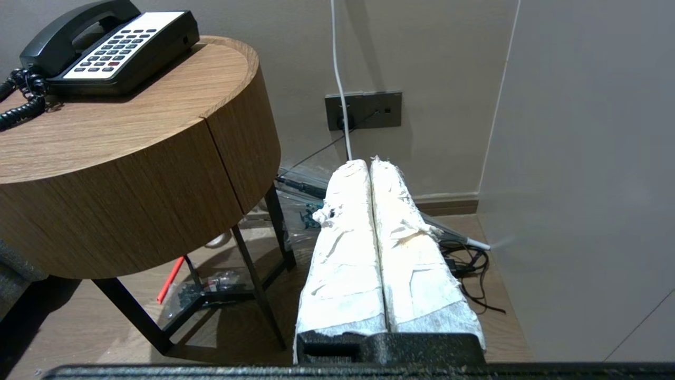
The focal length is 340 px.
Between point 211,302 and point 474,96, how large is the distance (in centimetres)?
80.2

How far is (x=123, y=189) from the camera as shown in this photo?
1.109ft

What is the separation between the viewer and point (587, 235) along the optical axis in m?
0.49

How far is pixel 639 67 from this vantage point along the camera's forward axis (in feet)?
1.21

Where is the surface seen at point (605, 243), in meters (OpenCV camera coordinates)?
(0.361, 0.069, 0.450)

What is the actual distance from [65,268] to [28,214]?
96 millimetres

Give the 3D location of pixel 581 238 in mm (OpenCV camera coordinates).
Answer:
(364, 69, 499)

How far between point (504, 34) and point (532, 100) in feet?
0.53

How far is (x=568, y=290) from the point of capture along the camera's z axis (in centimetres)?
54.7

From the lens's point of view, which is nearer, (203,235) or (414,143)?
(203,235)

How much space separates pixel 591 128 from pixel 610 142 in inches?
1.70

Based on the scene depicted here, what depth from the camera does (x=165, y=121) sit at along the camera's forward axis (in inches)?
14.71

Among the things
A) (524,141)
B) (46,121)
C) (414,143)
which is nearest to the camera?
(46,121)

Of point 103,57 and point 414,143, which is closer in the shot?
point 103,57

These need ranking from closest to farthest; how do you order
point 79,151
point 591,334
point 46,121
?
point 79,151 → point 46,121 → point 591,334

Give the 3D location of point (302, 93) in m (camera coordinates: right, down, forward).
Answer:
(-0.078, -0.222, 0.765)

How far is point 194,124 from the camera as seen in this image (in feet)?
1.17

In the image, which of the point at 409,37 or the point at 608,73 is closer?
the point at 608,73

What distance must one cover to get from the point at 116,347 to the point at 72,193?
2.190ft

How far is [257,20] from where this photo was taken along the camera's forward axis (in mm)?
659

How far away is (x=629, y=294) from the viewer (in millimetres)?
414

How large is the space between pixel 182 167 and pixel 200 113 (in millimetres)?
63

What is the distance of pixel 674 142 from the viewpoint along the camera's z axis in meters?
0.34
